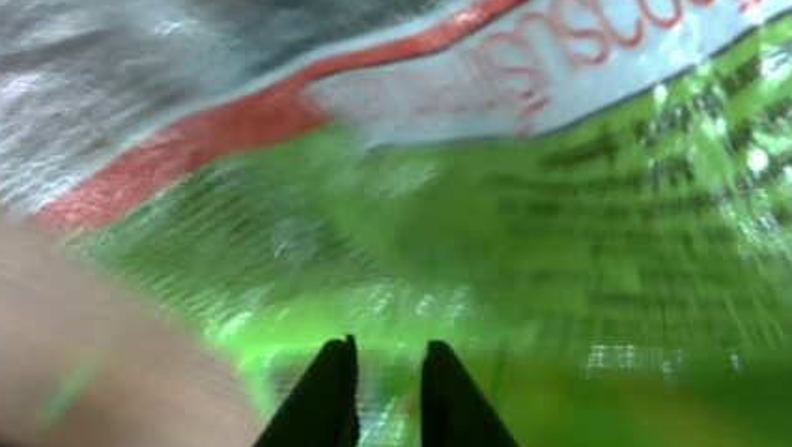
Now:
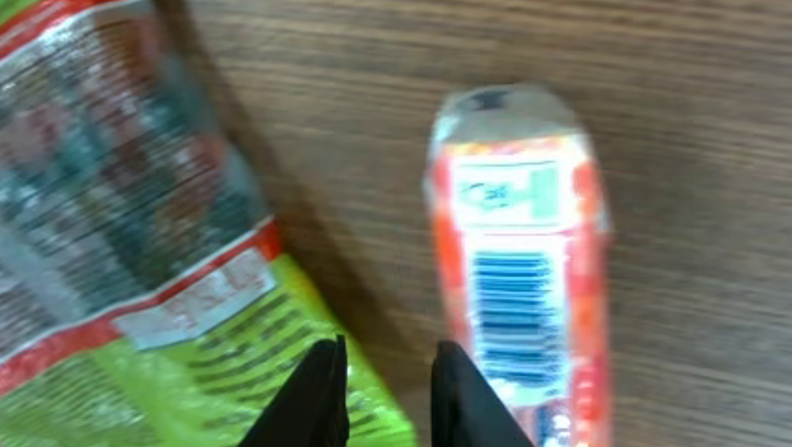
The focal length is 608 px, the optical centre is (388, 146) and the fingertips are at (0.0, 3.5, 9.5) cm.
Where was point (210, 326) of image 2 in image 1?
[592, 107]
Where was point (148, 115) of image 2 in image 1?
out of view
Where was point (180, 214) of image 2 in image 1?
out of view
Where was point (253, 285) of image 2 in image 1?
out of view
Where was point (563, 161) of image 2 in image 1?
out of view
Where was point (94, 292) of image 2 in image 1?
[262, 23]
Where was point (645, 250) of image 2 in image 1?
out of view
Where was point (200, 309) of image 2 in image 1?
[568, 63]
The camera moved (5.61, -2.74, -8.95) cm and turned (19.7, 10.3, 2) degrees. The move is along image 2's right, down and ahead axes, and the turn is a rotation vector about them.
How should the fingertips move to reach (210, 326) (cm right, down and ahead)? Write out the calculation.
In image 1: (592, 107)
Lens distortion: small
Corrected for the turn = (592, 107) rotated by (-19.7, -10.3, -2) degrees = (482, 313)
Shift in x = 482 − 210 = 272 px
Pixels from centre = 482 − 388 = 94 px
Depth = (focal length × move right − pixels from centre × move ahead) / shift = (608 × 5.61 − 94 × (-8.95)) / 272 = (3410.88 − (-841.3)) / 272 = 4252.18 / 272 = 15.6 cm
Right of the camera = (x − centre x) × depth / focal length = (210 − 388) × 15.6 / 608 = -4.6 cm
Down from the camera = (y − centre y) × depth / focal length = (326 − 146) × 15.6 / 608 = 4.6 cm
From the fingertips = (right, down, depth) − fingertips = (-4.6, 4.6, 15.6) − (0.0, 3.5, 9.5) = (-4.6, 1.1, 6.1) cm
Between the fingers? no
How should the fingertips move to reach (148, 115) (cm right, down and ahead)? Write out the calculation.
In image 1: out of view, so can't triangulate
Estimated depth ≈ 14.6 cm
Right of the camera = (x − centre x) × depth / focal length = (148 − 388) × 14.6 / 608 = -5.8 cm
Down from the camera = (y − centre y) × depth / focal length = (115 − 146) × 14.6 / 608 = -0.7 cm
From the fingertips = (right, down, depth) − fingertips = (-5.8, -0.7, 14.6) − (0.0, 3.5, 9.5) = (-5.8, -4.2, 5.1) cm
Between the fingers? no
